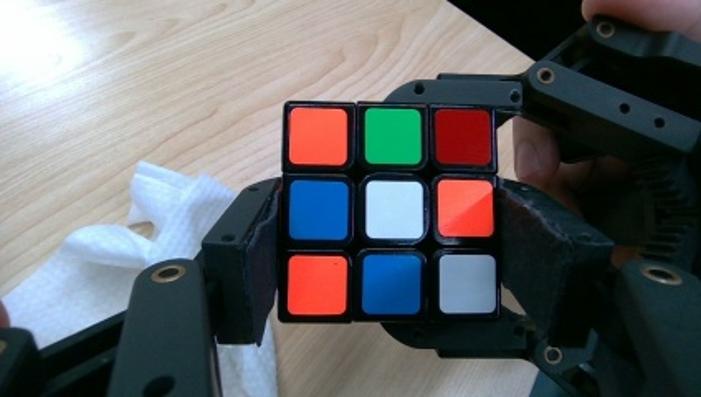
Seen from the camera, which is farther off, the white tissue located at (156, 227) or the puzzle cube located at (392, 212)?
white tissue
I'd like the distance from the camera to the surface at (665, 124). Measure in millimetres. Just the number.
98
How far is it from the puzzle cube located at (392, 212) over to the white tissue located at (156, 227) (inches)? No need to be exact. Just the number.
6
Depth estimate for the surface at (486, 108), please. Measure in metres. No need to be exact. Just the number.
0.10
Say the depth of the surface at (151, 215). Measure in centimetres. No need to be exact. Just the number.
19
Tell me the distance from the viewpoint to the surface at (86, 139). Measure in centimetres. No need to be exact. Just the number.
21
